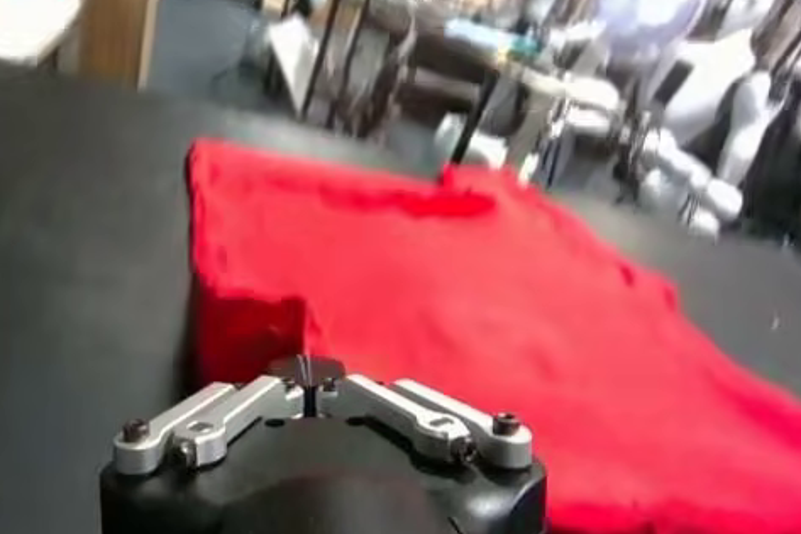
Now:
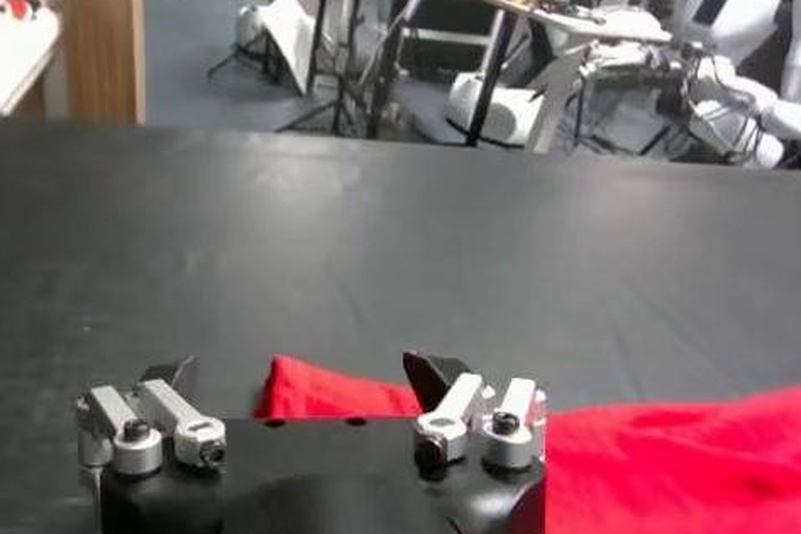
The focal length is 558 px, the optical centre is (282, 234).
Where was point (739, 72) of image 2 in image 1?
[681, 149]
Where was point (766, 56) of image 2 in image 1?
[709, 141]
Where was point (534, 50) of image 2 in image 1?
[516, 107]
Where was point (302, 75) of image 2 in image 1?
[299, 94]
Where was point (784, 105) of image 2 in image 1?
[718, 185]
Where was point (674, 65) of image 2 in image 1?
[625, 132]
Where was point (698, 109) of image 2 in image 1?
[648, 179]
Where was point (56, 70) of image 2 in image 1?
[72, 45]
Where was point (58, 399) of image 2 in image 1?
[51, 243]
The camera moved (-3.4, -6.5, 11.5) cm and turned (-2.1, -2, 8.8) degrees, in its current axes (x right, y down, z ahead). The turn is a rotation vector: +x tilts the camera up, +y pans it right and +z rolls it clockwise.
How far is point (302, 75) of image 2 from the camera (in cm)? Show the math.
Match in image 1: (299, 94)
Lens distortion: small
Corrected for the turn = (299, 94) rotated by (2.1, 2, -8.8) degrees = (295, 70)
Disparity in x = 295 − 302 = -7 px, too small to triangulate
Estimated depth ≈ 322.7 cm
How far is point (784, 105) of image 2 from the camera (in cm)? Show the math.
Match in image 1: (718, 185)
Lens distortion: small
Corrected for the turn = (718, 185) rotated by (2.1, 2, -8.8) degrees = (738, 93)
Disparity in x = 738 − 784 = -46 px
Pixels from centre = 738 − 282 = 456 px
Depth = (focal length × move right − pixels from centre × move ahead) ÷ disparity = (558 × (-3.4) − 456 × 11.5) ÷ (-46) = (-1897.2 − 5244) ÷ (-46) = -7141.2 ÷ (-46) = 155.2 cm
